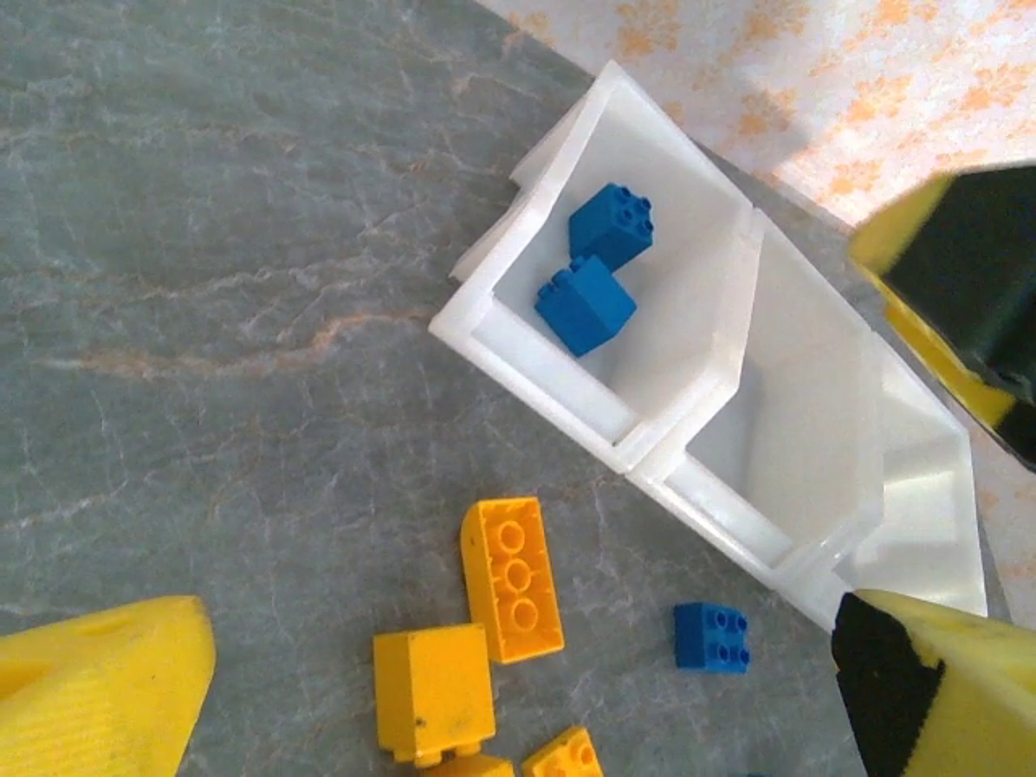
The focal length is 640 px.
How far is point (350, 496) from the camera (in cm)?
25.8
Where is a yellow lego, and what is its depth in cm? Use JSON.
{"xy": [509, 581], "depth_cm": 26.3}
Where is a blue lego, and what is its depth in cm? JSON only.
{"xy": [585, 303], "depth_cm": 33.2}
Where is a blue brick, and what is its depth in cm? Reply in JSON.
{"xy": [709, 630], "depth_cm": 32.4}
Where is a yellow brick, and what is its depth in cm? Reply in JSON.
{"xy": [573, 751], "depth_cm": 26.4}
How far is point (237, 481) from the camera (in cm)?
23.5
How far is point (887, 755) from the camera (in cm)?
8.0
